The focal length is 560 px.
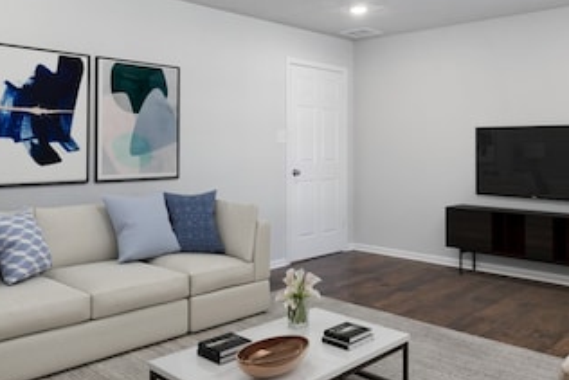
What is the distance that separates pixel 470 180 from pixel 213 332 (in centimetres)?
332

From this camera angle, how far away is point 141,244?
391cm

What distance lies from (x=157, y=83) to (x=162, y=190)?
0.91 meters

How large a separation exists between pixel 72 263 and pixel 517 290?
376 cm

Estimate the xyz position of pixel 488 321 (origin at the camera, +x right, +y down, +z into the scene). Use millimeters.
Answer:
(1478, 938, 4281)

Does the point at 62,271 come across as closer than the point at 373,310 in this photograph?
Yes

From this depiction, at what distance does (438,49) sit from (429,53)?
11 cm

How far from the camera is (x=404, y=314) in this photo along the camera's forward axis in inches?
173

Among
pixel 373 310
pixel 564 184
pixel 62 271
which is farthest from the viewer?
pixel 564 184

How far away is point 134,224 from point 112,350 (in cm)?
91

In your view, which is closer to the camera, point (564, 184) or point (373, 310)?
point (373, 310)

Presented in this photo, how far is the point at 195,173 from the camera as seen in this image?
5.07 meters

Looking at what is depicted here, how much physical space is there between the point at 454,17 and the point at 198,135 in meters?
2.80

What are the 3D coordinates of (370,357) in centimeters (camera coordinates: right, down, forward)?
(39, 76, 269)

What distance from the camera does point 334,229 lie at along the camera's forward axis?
6622 mm

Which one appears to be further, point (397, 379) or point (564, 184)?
point (564, 184)

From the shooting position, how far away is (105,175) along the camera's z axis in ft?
14.3

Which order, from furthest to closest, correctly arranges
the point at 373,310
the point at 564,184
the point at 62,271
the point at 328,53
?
the point at 328,53 → the point at 564,184 → the point at 373,310 → the point at 62,271

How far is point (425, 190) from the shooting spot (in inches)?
246

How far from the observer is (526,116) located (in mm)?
5536

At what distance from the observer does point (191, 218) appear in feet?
13.9

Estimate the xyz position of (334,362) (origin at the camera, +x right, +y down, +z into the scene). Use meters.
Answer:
(0.21, 0.75, 2.58)

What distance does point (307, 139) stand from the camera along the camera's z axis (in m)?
6.20
